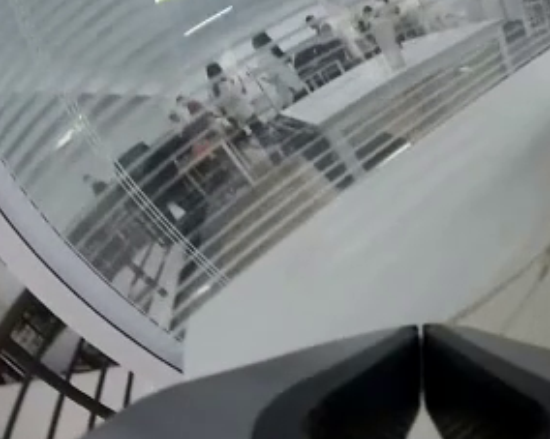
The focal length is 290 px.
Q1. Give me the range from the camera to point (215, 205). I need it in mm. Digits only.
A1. 442

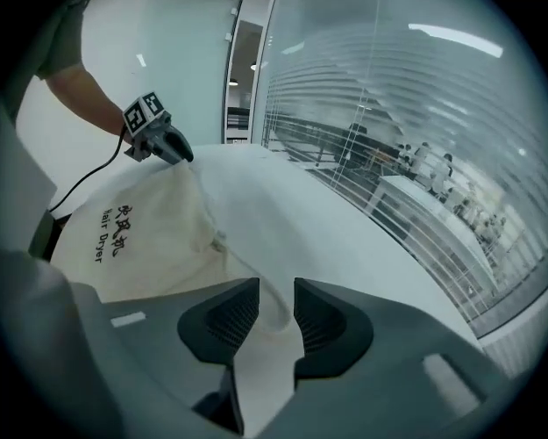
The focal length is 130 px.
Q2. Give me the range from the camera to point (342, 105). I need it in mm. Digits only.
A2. 249

